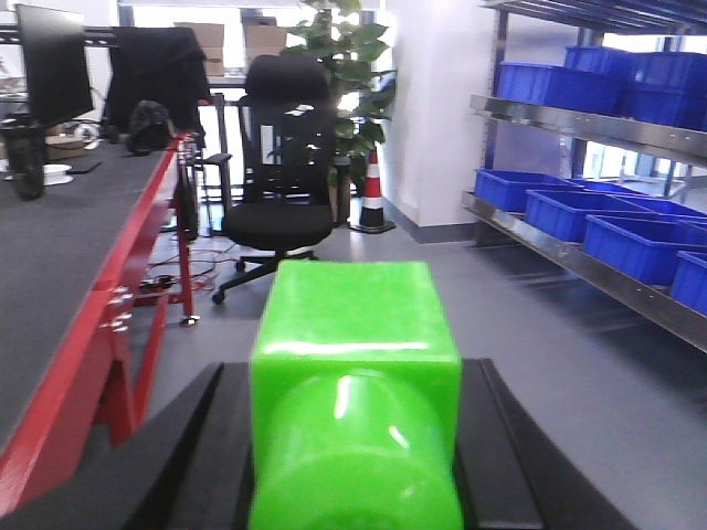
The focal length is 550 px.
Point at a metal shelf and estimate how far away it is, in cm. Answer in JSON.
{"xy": [576, 122], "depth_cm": 209.0}
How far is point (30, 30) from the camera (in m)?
1.372
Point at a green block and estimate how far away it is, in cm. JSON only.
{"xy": [357, 407], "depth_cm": 8.1}
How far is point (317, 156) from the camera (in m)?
2.562
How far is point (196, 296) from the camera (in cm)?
250.9
